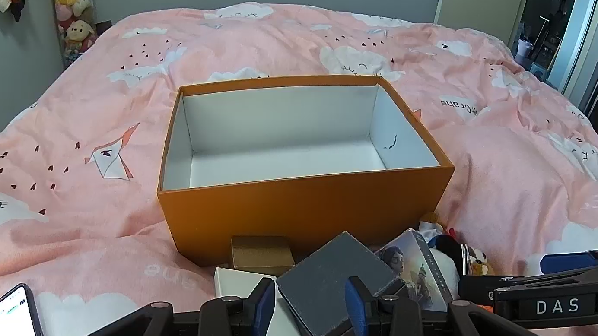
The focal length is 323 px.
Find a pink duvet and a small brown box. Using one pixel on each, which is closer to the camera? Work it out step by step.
Pink duvet: at (94, 93), depth ≈ 55.5 cm
Small brown box: at (261, 253), depth ≈ 31.0 cm
Comparison: 31.0 < 55.5
Answer: small brown box
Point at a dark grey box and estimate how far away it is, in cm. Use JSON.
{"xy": [336, 286], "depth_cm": 23.0}
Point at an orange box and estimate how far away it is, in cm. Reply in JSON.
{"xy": [306, 217], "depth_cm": 32.4}
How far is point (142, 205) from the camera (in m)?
0.37
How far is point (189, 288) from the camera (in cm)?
24.6
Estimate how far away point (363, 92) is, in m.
0.47
